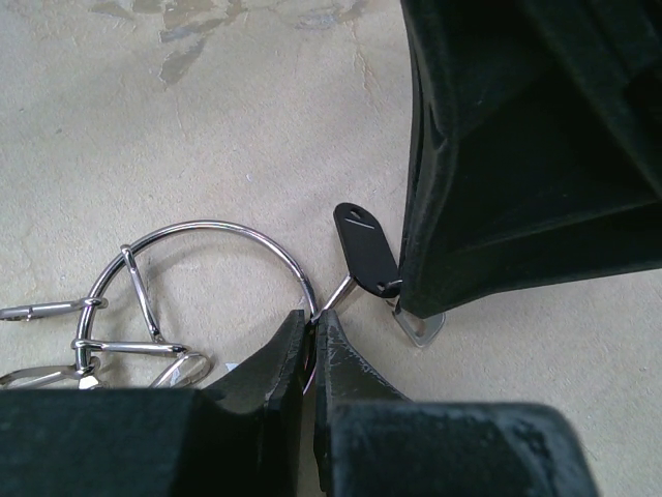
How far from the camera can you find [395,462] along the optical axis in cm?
3.0

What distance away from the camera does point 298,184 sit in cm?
17.6

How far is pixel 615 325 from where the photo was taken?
0.159m

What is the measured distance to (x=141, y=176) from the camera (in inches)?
6.86

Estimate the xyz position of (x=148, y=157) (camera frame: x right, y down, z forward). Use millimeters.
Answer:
(-84, -42, 178)

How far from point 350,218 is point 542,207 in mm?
83

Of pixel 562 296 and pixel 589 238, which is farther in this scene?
pixel 562 296

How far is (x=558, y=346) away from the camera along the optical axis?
0.509 feet

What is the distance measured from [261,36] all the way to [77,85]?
0.093m

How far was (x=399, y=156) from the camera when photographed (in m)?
0.184

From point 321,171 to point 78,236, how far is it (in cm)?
10.4

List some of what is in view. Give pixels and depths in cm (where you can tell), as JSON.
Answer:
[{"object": "keyring", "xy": [212, 236]}, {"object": "small flat silver key", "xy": [419, 326], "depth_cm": 15.5}]

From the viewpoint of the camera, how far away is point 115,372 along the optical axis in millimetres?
144

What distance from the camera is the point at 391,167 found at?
0.597 ft

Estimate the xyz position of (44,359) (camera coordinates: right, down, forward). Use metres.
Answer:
(-0.106, 0.039, 0.144)

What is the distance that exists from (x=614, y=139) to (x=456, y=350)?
104mm

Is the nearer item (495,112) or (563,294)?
(495,112)
